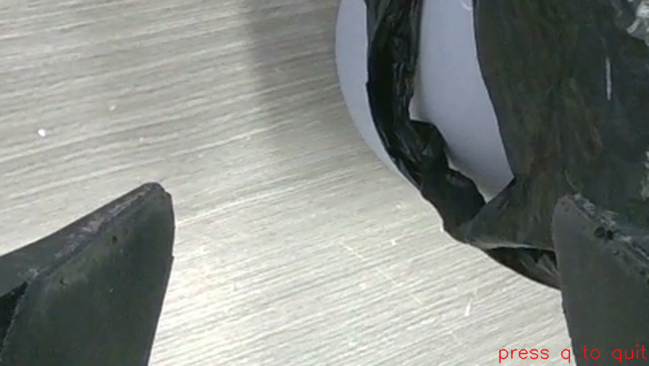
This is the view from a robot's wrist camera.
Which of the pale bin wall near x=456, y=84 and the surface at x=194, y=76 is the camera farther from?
The surface at x=194, y=76
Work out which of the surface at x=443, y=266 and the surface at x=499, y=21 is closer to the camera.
The surface at x=499, y=21
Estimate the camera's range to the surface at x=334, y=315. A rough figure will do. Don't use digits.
Forty-three centimetres
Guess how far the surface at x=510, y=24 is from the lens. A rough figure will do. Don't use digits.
Twenty centimetres
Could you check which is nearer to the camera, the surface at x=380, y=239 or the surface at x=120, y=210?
The surface at x=120, y=210
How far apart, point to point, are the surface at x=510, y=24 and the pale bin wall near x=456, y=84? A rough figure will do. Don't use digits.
Six centimetres
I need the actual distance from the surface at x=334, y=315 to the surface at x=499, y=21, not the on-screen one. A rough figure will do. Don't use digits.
Twenty-six centimetres
